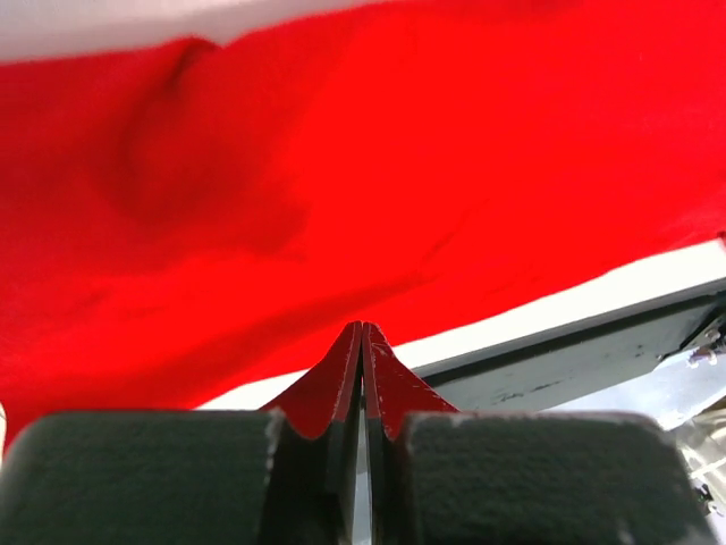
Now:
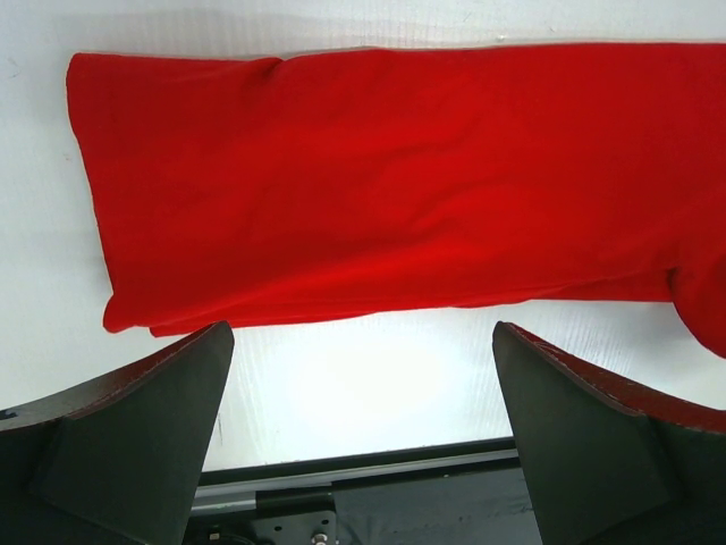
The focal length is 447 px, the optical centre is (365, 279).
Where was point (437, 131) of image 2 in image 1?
out of view
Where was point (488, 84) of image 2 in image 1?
out of view
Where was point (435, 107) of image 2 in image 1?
out of view
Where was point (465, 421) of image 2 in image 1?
[459, 338]
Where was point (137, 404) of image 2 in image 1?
on the gripper
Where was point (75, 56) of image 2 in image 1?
out of view
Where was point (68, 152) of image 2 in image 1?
out of view
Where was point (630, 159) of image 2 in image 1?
out of view
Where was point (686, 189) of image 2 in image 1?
out of view
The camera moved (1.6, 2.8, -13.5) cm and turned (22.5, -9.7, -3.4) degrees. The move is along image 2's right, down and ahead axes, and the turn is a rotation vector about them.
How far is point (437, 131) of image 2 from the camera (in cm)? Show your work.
In image 1: out of view, so can't triangulate
Depth by eye ≈ 24.8 cm
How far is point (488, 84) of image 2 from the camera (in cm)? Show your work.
In image 1: out of view, so can't triangulate
Depth by eye ≈ 24.5 cm
